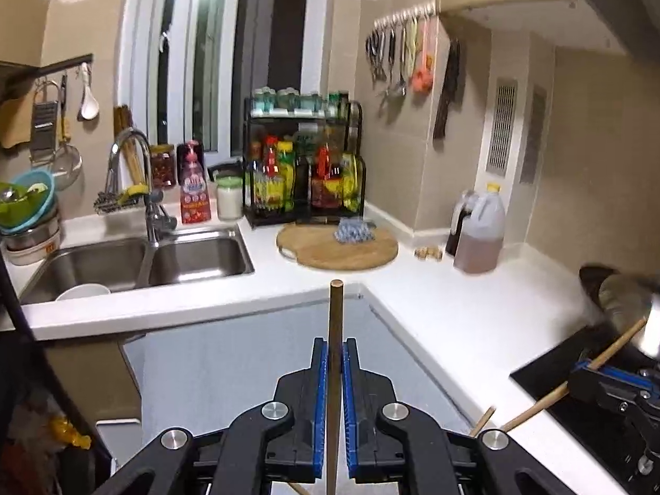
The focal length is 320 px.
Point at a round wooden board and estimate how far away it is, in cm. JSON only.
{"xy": [316, 248], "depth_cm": 87.5}
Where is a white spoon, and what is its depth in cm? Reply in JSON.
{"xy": [88, 105], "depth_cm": 73.6}
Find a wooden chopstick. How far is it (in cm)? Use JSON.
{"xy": [561, 390], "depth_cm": 14.1}
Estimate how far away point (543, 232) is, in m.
0.859
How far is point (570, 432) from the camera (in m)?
0.360
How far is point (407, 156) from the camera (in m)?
0.890
